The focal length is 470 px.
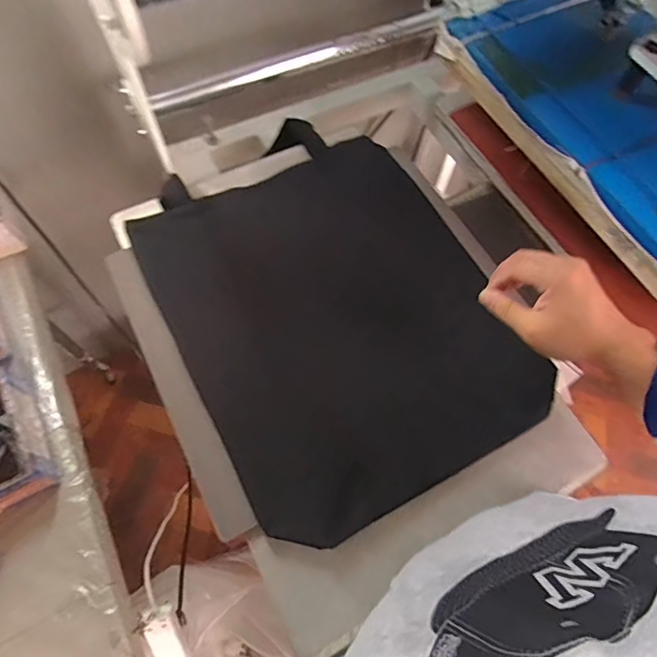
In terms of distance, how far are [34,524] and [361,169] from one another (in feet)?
2.121

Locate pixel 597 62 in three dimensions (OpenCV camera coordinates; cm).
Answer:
(33.9, -33.5, 57.9)

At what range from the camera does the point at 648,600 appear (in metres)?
0.217

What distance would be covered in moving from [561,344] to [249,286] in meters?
0.368

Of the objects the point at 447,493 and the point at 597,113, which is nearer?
the point at 447,493

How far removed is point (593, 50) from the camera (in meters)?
0.593

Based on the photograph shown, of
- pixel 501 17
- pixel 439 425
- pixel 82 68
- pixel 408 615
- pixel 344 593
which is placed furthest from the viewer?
pixel 82 68

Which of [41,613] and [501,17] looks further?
[501,17]

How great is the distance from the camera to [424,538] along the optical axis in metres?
0.513

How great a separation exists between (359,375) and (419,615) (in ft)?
0.986

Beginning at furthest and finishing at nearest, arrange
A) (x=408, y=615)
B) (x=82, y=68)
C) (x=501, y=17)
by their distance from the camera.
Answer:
1. (x=82, y=68)
2. (x=501, y=17)
3. (x=408, y=615)

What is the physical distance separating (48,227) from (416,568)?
96.1cm

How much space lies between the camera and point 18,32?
0.692 metres

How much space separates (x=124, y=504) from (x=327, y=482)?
3.537 feet

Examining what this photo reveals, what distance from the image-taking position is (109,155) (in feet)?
3.023

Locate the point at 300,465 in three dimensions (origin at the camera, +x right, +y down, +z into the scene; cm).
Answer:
(-3.0, 14.8, 51.8)

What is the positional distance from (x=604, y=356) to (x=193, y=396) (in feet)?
1.369

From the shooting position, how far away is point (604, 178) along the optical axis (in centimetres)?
54.4

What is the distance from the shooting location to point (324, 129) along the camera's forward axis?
46.09 inches

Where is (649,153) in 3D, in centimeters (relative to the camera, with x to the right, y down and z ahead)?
(38.4, -20.9, 55.3)

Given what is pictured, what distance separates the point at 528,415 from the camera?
56.0cm

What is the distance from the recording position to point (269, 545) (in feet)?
1.600

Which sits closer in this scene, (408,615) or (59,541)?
(408,615)
